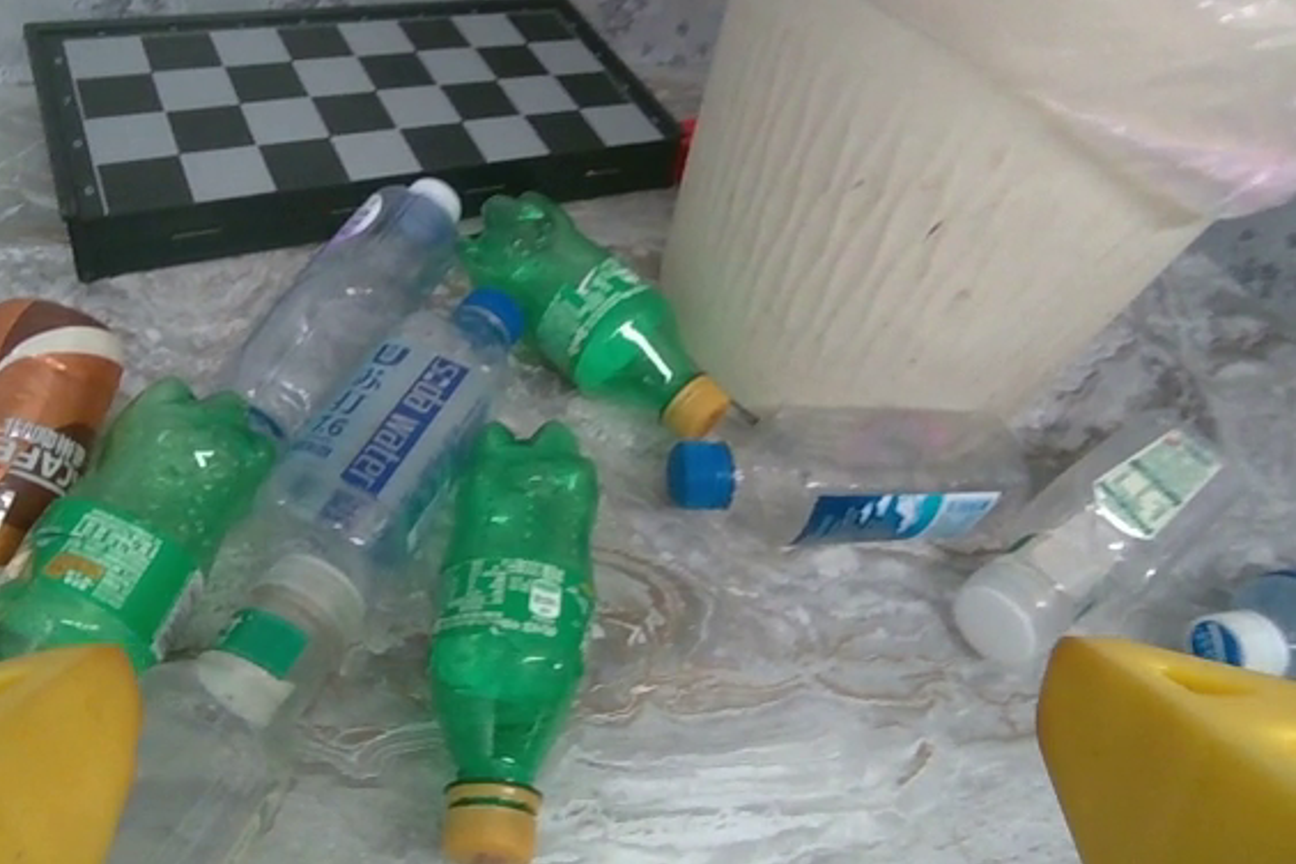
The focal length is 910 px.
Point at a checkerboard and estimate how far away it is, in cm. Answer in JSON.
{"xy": [210, 136], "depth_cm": 48.0}
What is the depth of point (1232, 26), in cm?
26.5
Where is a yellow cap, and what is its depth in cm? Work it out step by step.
Position in the image: (492, 814)
Endpoints: (444, 823), (536, 829)
Size in the image = √((536 - 444)² + (829 - 823)²) = 92 px
True size ≈ 2.9 cm
Distance = focal length × true size / size in the image = 910 × 2.9 / 92 = 28.7 cm
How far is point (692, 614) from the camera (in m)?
0.388
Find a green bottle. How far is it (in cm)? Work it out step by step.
Position in the image: (506, 665)
Endpoints: (436, 634), (581, 654)
Size in the image = √((581 - 436)² + (654 - 634)²) = 146 px
True size ≈ 5.1 cm
Distance = focal length × true size / size in the image = 910 × 5.1 / 146 = 31.8 cm
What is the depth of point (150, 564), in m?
0.301
